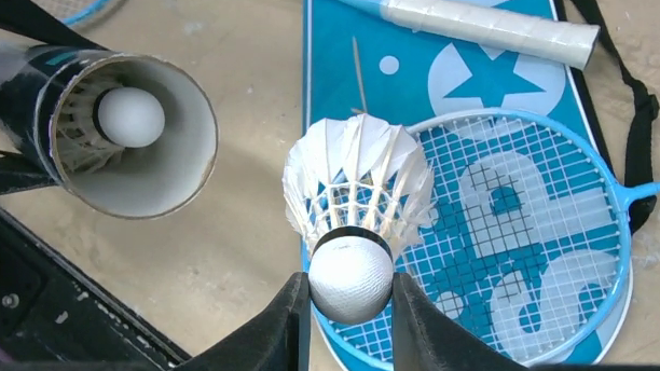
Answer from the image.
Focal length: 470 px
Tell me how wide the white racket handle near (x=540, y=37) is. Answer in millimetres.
Just about 27 millimetres.
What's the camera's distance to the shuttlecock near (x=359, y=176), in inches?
Approximately 6.6 inches.
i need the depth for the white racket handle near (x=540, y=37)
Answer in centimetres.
Roughly 34.0 centimetres from the viewpoint.
